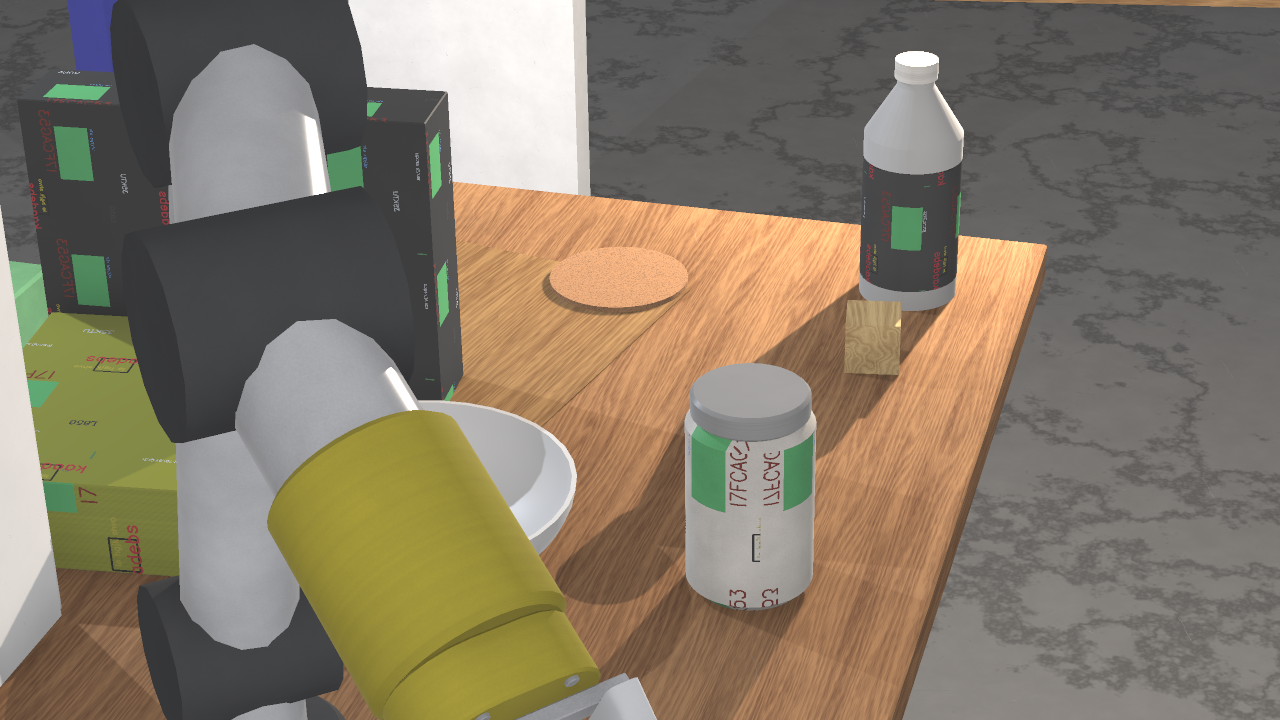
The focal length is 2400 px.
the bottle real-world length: 0.18m.
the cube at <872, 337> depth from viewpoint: 1.61m.
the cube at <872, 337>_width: 0.04m.
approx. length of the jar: 0.14m.
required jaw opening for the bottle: 0.07m.
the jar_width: 0.07m.
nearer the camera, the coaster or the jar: The jar.
